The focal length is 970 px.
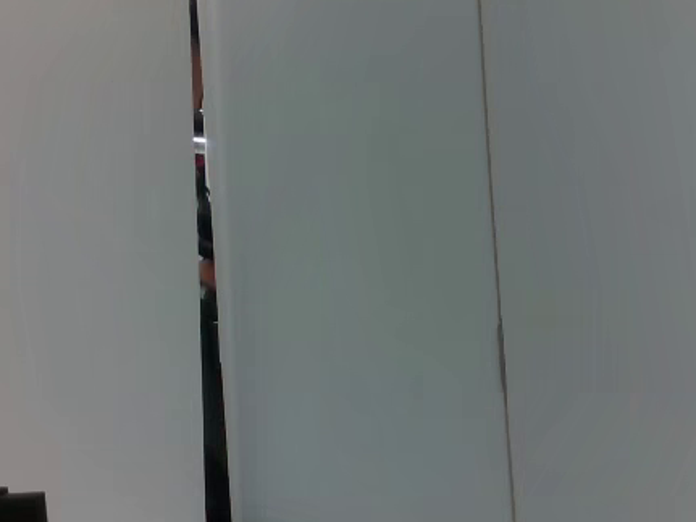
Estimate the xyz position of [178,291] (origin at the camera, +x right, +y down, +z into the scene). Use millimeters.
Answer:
(-181, 33, 1040)

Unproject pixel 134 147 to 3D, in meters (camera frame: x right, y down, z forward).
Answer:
(-0.221, -0.117, 1.012)

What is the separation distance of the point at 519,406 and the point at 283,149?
0.38 metres

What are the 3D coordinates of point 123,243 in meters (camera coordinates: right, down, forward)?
(-0.230, -0.018, 0.997)

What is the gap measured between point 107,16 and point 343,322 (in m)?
0.41

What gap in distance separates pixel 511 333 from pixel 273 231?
1.115 feet

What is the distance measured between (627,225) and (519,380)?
0.14 m

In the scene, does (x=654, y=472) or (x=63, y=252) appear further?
(x=63, y=252)

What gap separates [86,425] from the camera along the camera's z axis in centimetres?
95.9

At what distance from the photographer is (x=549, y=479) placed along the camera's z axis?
686 millimetres

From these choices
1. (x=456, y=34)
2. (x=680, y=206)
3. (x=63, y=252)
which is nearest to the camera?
(x=680, y=206)

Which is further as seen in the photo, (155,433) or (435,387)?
(155,433)

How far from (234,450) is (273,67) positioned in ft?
1.35

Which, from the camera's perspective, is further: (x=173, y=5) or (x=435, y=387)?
(x=173, y=5)

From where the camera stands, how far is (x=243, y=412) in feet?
3.42

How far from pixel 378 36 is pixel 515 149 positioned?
0.644ft

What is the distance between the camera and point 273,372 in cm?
98.6

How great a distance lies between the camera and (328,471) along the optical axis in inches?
35.88

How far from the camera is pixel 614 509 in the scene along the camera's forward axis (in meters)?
0.65

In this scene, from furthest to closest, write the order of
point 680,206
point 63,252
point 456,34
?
1. point 63,252
2. point 456,34
3. point 680,206

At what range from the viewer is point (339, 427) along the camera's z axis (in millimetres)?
894

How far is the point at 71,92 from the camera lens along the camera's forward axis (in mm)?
968

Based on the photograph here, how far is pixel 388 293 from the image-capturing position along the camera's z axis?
2.710 ft
